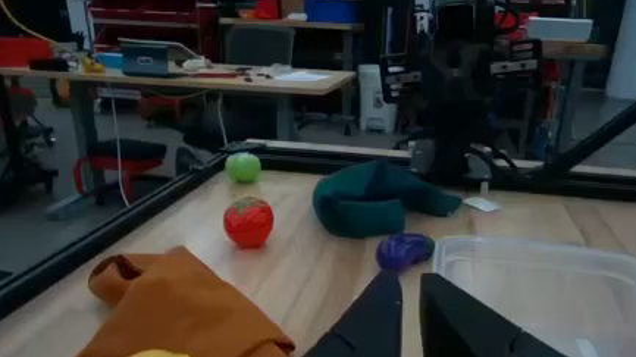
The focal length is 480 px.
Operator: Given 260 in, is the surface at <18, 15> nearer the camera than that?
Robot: yes
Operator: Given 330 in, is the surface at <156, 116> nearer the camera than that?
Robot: yes
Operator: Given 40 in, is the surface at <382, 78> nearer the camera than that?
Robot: yes
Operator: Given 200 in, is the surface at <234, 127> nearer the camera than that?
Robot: yes
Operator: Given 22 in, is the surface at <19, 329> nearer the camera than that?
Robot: yes
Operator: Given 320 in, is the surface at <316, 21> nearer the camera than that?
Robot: yes
